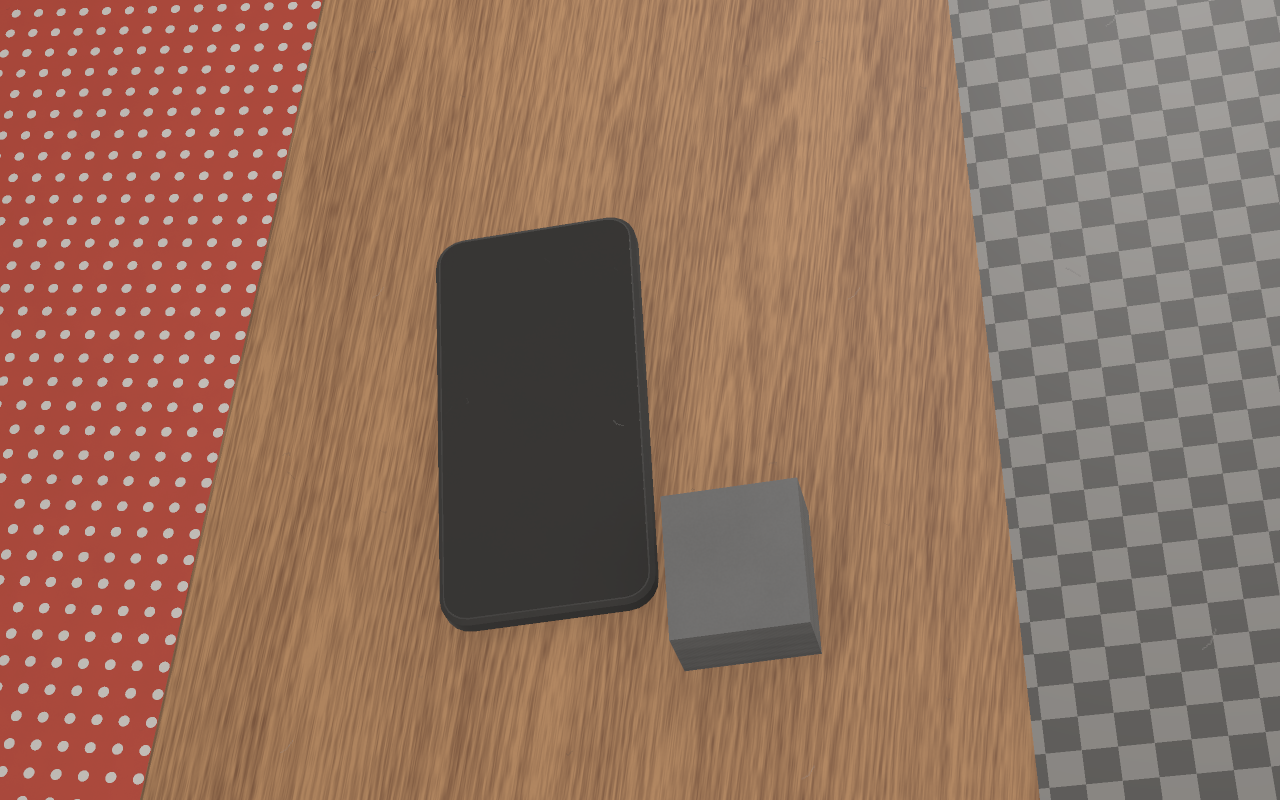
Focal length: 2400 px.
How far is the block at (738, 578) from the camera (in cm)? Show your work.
Real size ≈ 5.4 cm
Edge pixels: (730, 487), (747, 662)
Size in the image = √((747 − 730)² + (662 − 487)²) = 176 px
Depth = focal length × real size ÷ size in the image = 2400 × 5.4 ÷ 176 = 73.6 cm
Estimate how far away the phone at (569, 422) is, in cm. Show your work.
Real size ≈ 7.1 cm
Edge pixels: (438, 431), (648, 418)
Size in the image = √((648 − 438)² + (431 − 418)²) = 210 px
Depth = focal length × real size ÷ size in the image = 2400 × 7.1 ÷ 210 = 81.1 cm
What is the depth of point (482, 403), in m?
0.804
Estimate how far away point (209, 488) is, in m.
1.557
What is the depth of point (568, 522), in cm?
77.6
